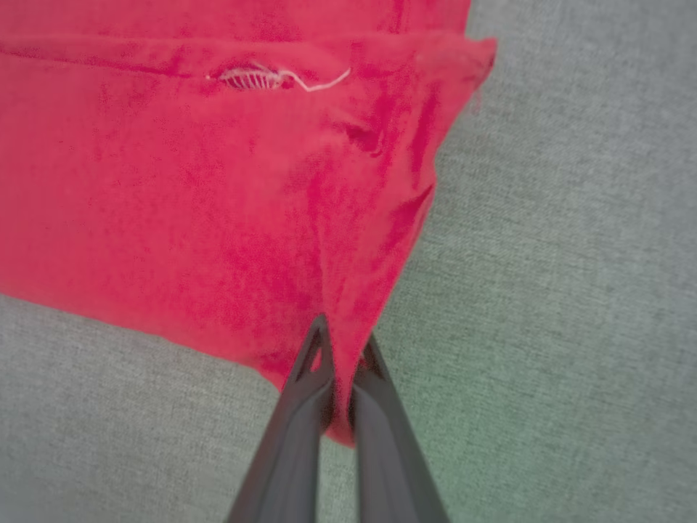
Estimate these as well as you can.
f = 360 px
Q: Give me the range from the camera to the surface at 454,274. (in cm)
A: Approximately 12.0 cm.
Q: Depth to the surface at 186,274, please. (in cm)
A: Approximately 12.0 cm.
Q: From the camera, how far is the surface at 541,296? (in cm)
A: Approximately 11.8 cm.
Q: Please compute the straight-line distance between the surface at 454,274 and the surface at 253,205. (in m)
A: Approximately 0.070 m.
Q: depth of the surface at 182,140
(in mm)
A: Approximately 118 mm.
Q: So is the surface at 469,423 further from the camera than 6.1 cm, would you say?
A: Yes.
